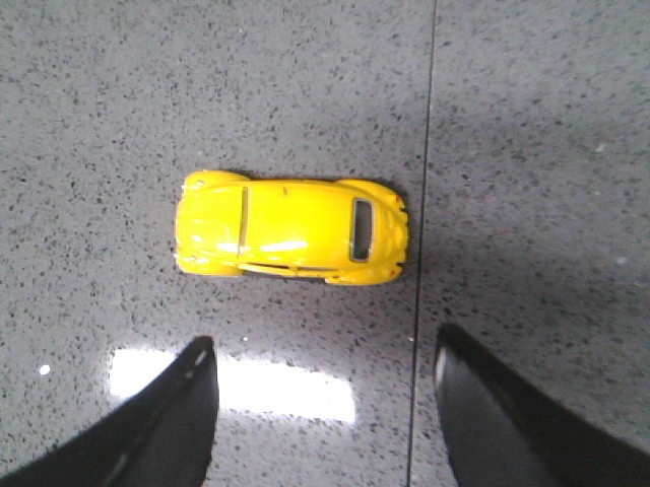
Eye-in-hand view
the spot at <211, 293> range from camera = 24.1 centimeters
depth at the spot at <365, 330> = 23.3 centimeters
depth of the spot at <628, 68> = 23.5 centimeters
